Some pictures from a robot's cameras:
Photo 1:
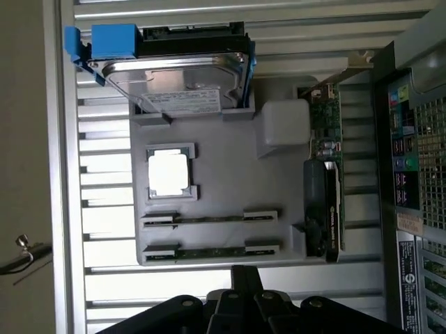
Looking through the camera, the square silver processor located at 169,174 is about 11.8 inches away.
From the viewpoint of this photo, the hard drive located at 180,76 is 7.2 inches away.
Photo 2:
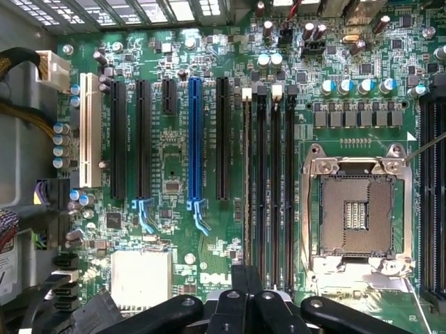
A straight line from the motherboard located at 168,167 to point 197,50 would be 3.7 inches long.
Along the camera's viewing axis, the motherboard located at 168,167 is 8.4 inches out.
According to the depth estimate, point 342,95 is 7.8 inches from the camera.
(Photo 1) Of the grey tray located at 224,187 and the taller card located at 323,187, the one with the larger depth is the grey tray.
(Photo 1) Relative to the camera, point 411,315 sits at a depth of 11.6 inches.
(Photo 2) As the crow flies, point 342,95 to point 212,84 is 3.8 inches.
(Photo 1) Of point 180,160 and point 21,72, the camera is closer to point 180,160.
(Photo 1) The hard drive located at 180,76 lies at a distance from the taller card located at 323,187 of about 5.9 inches.
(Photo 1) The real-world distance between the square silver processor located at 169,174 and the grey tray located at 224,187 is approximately 2.4 inches.
